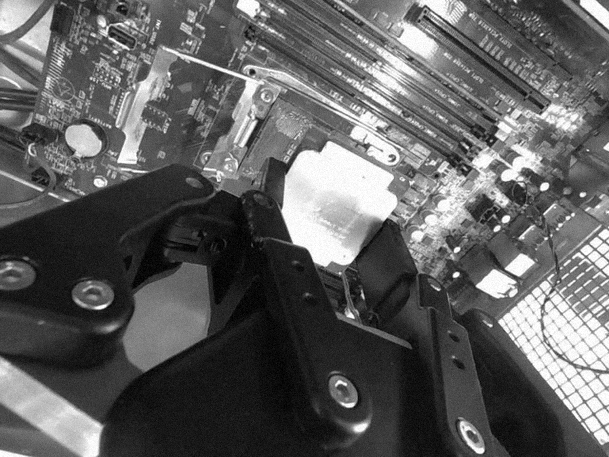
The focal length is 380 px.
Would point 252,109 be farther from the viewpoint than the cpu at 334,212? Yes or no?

Yes.

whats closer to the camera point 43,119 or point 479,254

Point 43,119.

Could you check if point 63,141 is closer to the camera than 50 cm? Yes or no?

Yes.

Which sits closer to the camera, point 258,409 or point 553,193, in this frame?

Point 258,409.

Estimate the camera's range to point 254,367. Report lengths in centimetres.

About 6.7 cm.

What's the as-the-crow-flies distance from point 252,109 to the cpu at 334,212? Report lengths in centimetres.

About 9.4 cm.

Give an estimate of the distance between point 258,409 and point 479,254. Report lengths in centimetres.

About 23.5 cm.

